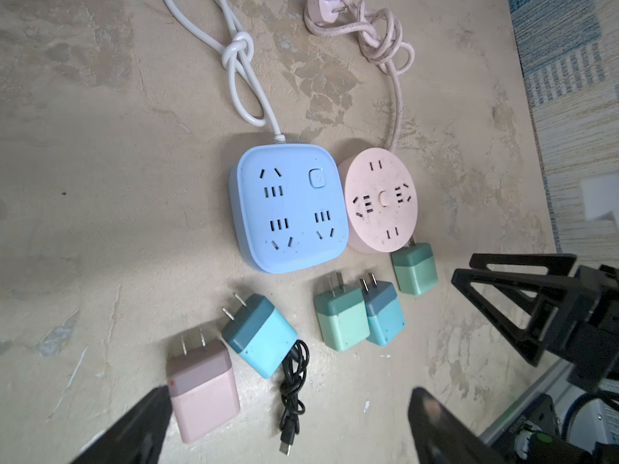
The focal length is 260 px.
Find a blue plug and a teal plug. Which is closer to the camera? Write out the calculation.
Blue plug: at (259, 334), depth ~ 19.3 cm
Teal plug: at (414, 265), depth ~ 28.0 cm
Compare the depths: 19.3 < 28.0
Closer: blue plug
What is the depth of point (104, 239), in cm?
17.9
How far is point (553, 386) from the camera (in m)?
0.44
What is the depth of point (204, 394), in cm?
17.2
